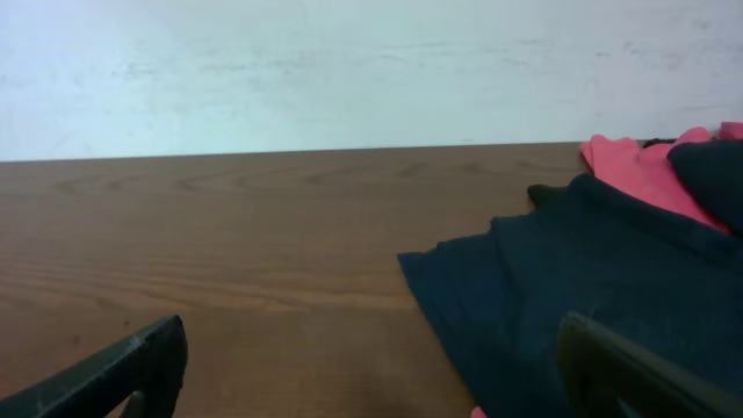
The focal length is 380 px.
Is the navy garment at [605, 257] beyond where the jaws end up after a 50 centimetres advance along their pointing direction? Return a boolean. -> false
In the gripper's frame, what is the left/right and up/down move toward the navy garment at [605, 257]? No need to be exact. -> The gripper should go 0.21 metres to the right and 0.11 metres down.
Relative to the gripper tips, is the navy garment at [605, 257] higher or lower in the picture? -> The navy garment at [605, 257] is higher in the picture.
